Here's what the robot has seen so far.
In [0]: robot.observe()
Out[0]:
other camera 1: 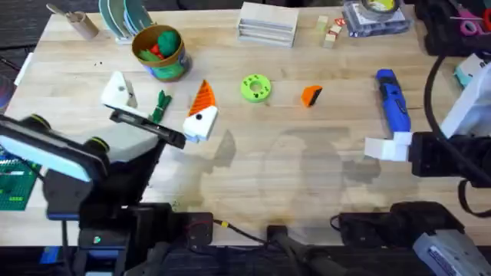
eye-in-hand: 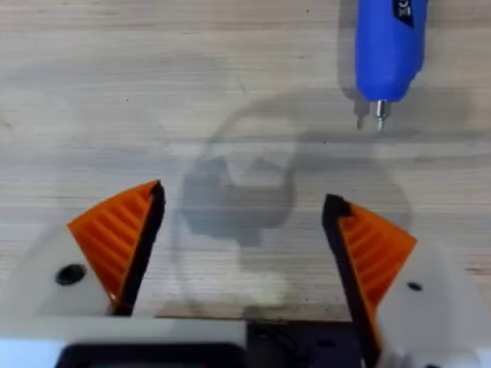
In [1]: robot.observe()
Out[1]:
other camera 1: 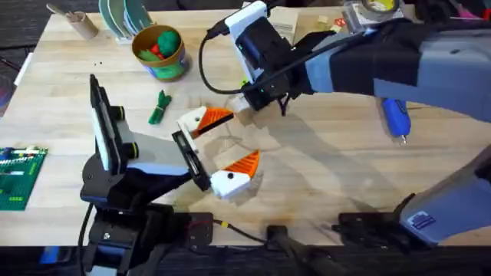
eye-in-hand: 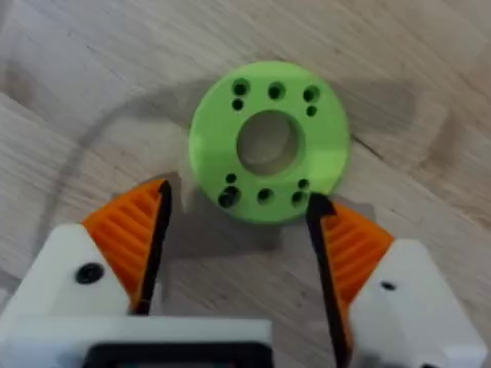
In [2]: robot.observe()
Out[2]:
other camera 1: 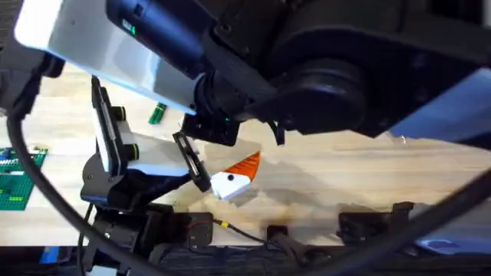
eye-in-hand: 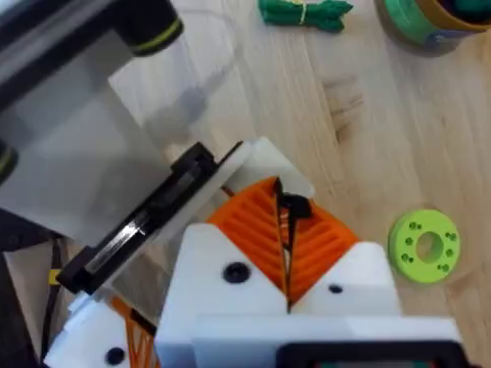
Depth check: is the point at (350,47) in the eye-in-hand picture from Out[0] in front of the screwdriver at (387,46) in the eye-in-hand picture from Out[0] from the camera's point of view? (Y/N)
N.
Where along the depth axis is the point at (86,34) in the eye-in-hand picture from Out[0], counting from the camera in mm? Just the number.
297
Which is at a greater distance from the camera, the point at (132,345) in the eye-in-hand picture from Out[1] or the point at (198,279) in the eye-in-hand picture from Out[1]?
point at (198,279) in the eye-in-hand picture from Out[1]
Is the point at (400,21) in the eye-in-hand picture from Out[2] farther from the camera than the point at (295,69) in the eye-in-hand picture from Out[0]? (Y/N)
Y.
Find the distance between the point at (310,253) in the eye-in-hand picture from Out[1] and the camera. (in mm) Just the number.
233
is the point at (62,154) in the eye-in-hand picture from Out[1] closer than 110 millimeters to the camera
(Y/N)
N.
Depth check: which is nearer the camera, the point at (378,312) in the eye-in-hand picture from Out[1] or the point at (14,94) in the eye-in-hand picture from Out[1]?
point at (378,312) in the eye-in-hand picture from Out[1]
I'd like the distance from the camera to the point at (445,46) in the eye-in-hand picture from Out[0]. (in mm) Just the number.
289
